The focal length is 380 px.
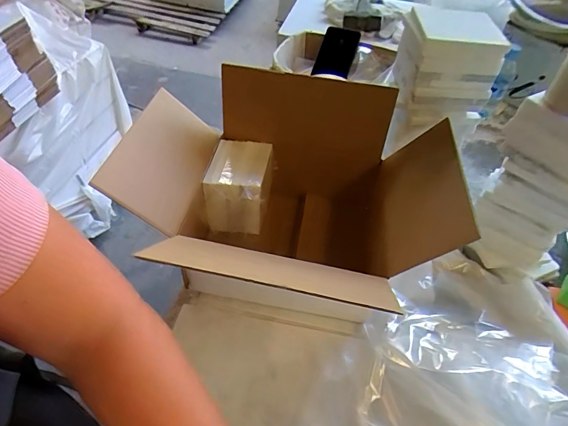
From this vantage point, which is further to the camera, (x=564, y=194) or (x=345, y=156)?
(x=345, y=156)

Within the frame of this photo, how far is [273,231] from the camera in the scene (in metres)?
0.695

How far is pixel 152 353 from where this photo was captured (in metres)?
0.292

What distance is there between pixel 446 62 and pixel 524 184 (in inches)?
6.60

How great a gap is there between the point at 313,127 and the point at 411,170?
0.553 ft

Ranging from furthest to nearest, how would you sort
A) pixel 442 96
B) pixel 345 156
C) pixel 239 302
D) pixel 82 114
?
pixel 82 114
pixel 345 156
pixel 239 302
pixel 442 96

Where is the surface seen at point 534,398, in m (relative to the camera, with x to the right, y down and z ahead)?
(0.245, 0.181, 0.373)

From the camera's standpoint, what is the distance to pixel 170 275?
1.681 ft

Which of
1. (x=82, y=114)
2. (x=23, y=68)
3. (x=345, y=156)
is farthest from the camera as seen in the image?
(x=82, y=114)

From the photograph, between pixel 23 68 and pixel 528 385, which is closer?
pixel 528 385

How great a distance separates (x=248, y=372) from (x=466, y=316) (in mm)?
278

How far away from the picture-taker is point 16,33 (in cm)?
91.8

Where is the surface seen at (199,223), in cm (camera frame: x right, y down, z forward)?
(-11.7, 1.4, 52.9)

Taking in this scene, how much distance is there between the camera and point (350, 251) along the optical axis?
2.130 ft

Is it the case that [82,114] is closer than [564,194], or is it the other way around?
[564,194]

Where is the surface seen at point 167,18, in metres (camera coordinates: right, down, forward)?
(-0.589, -0.980, 1.928)

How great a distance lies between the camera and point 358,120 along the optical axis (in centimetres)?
56.3

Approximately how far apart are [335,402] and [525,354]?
0.712 feet

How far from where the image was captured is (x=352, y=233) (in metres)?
0.639

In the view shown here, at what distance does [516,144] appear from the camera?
435mm

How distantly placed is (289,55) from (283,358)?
626mm

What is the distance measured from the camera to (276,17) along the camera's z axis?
5.531 feet

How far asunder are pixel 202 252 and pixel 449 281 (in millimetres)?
335
